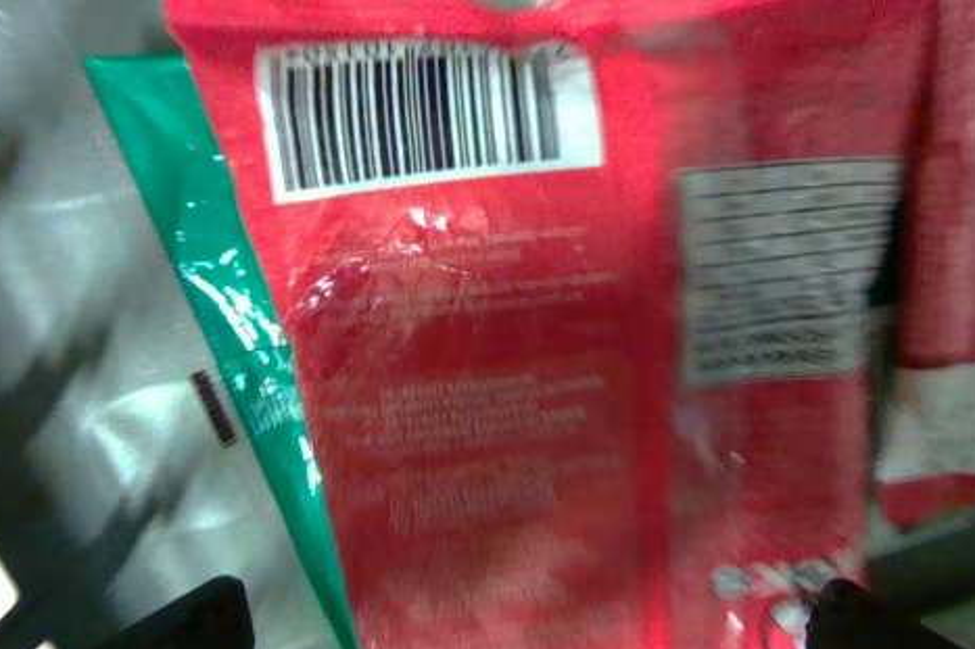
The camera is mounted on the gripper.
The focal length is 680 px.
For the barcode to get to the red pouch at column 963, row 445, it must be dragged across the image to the right.
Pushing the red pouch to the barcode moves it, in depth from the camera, closer
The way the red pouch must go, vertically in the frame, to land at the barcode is up.
